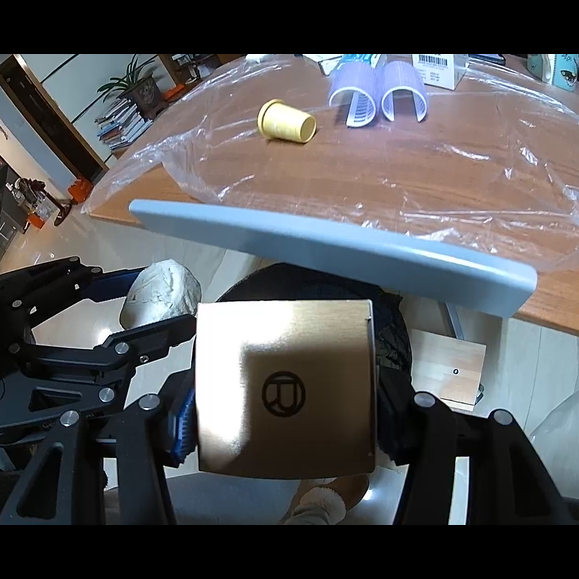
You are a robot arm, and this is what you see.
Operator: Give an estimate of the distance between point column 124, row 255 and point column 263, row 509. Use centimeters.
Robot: roughly 176.5 centimetres
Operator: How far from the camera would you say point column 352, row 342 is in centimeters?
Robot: roughly 9.1 centimetres
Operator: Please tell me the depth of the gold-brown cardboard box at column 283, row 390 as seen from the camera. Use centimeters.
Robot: roughly 8.7 centimetres
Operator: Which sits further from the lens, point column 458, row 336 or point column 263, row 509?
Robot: point column 458, row 336
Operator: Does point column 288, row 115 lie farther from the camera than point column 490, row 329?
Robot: no
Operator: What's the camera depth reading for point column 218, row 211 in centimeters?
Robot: roughly 17.8 centimetres
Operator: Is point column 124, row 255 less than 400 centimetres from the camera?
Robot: yes
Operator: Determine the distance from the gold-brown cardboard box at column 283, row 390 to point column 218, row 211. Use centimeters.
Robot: roughly 13.1 centimetres
